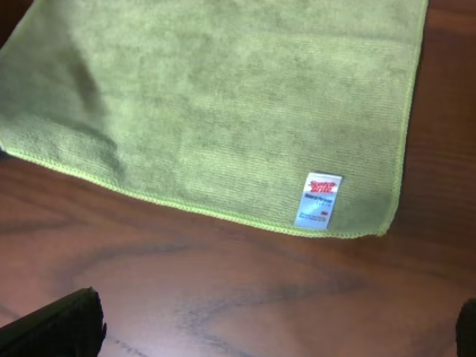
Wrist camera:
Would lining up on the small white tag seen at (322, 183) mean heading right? Yes.
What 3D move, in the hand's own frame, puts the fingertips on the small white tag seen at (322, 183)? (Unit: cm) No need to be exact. Right 3 centimeters, down 2 centimeters, forward 14 centimeters.
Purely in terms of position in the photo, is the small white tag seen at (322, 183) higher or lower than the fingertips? Higher.
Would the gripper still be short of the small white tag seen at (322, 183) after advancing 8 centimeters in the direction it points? Yes.
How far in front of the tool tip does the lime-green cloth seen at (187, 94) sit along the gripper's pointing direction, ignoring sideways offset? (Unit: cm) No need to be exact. 19 centimeters.
